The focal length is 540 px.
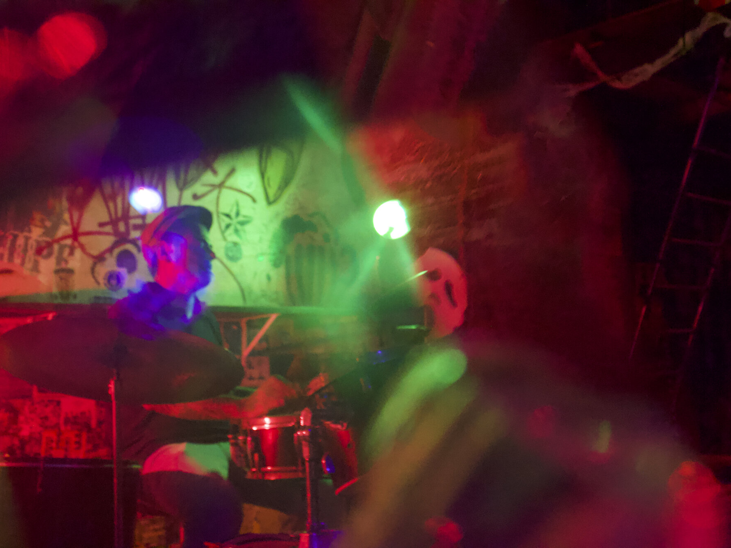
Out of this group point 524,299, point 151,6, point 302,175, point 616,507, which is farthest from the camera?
point 302,175

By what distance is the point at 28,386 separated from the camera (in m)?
3.75

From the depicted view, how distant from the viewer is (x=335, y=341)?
4464 millimetres

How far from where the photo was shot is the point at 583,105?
3.30m

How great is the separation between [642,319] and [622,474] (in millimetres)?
873

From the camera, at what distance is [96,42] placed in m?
3.95

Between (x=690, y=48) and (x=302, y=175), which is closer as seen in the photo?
(x=690, y=48)

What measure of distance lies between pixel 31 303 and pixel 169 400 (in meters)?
1.85

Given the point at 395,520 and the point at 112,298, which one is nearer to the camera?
the point at 395,520

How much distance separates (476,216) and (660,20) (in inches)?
57.2

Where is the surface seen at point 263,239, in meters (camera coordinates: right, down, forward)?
(-0.95, -0.33, 5.02)

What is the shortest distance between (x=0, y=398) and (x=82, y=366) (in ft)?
6.93

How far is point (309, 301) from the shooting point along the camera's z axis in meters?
4.93

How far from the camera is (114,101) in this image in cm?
418

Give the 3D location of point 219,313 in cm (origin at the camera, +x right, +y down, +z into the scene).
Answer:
(-116, 32, 429)

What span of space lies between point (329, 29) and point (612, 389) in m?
3.02

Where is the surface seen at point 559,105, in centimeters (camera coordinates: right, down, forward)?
(116, -101, 323)

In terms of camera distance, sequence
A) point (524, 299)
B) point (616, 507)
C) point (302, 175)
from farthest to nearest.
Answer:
point (302, 175) → point (524, 299) → point (616, 507)

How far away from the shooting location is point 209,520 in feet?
8.10

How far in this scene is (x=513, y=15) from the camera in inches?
129

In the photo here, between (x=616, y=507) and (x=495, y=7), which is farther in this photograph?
(x=495, y=7)

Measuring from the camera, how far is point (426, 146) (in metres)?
3.90

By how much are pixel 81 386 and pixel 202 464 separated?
66 centimetres
